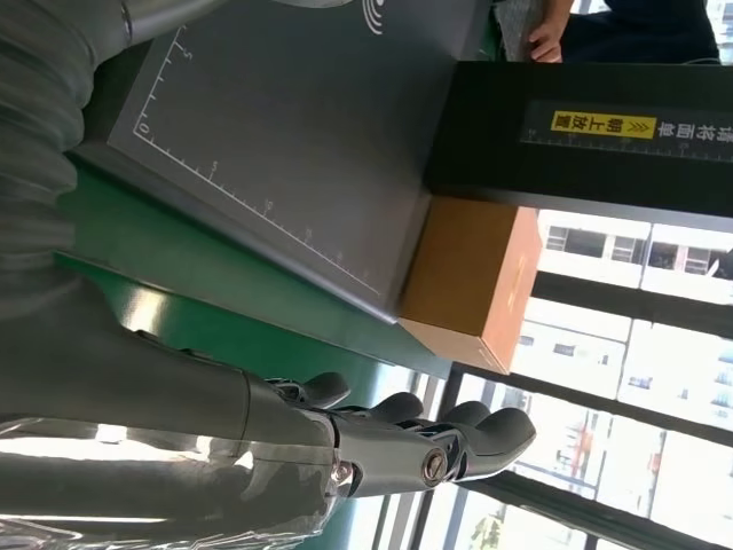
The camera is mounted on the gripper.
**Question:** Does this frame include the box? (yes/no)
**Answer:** Yes

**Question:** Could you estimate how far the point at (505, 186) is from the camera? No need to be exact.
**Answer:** Close to 0.5 m.

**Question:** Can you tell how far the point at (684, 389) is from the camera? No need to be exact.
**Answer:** Depth: 2.6 m.

